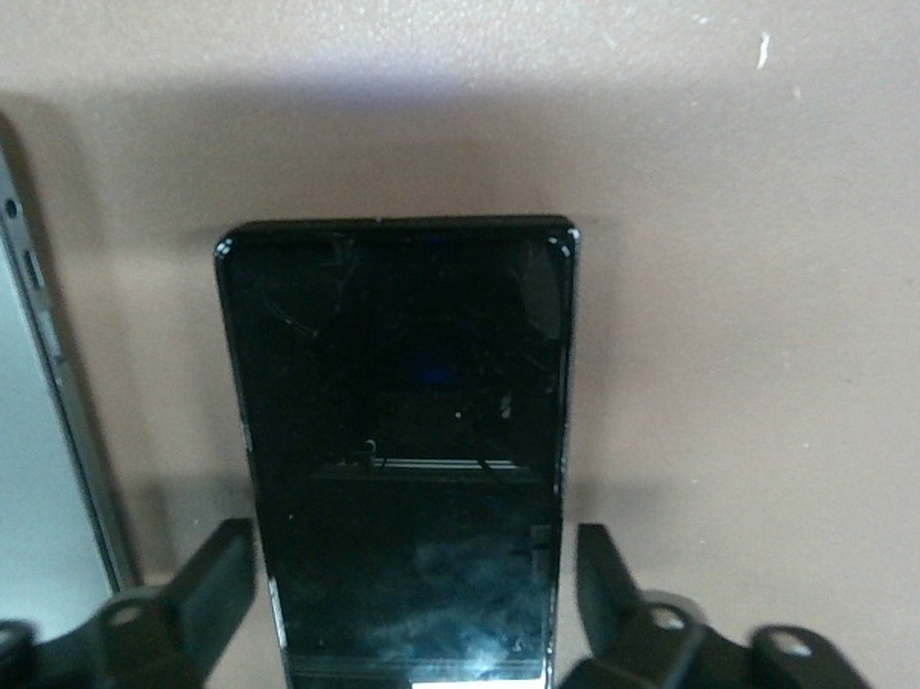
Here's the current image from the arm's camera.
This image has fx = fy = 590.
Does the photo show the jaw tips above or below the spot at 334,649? above
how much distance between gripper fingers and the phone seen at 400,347 2.9 in
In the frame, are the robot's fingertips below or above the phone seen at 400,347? below
